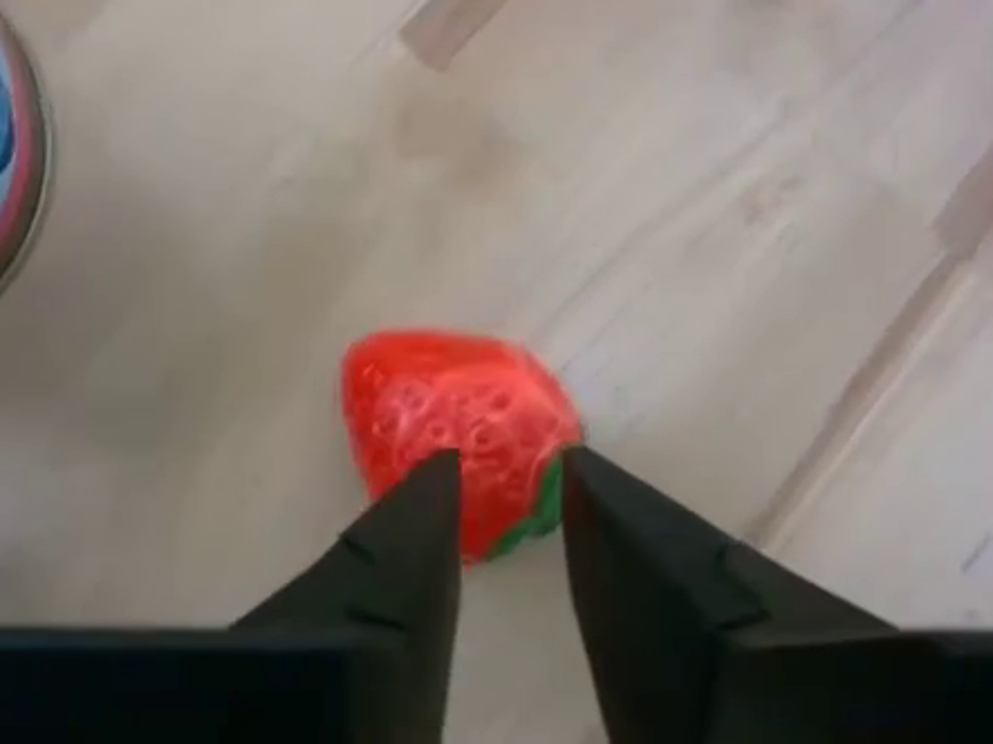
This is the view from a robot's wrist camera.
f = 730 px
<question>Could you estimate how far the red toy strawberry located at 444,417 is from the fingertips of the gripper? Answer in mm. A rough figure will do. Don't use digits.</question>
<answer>Seventeen millimetres</answer>
